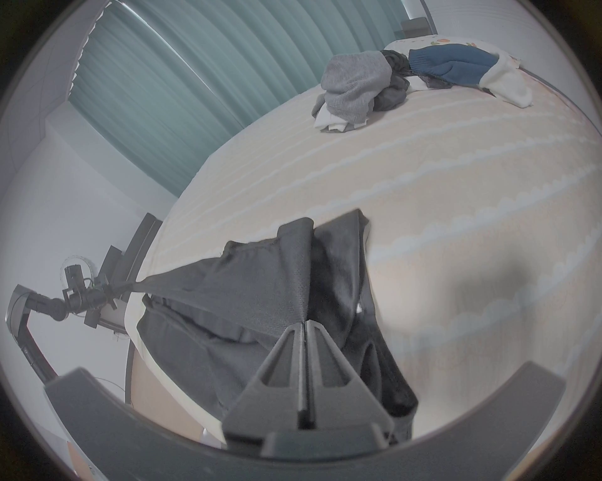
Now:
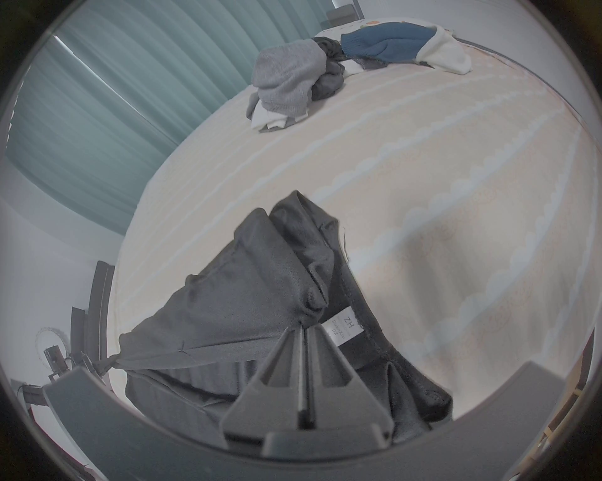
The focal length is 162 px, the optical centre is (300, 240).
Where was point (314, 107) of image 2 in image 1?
[373, 117]
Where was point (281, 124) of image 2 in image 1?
[341, 128]
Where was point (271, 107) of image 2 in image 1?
[335, 111]
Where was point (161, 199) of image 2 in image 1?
[221, 173]
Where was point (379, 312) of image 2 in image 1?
[378, 301]
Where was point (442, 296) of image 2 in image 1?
[438, 304]
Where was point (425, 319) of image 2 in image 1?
[416, 319]
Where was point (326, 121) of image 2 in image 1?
[381, 132]
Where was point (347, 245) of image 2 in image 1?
[368, 241]
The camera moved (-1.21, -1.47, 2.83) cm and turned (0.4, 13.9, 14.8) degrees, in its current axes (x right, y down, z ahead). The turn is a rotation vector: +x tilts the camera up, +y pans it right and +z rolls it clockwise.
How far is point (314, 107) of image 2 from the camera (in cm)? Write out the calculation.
In image 1: (373, 117)
Lens distortion: too large to triangulate
Depth by eye ≈ 24.5 cm
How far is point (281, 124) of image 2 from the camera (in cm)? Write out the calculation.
In image 1: (341, 128)
Lens distortion: too large to triangulate
Depth by eye ≈ 24.3 cm
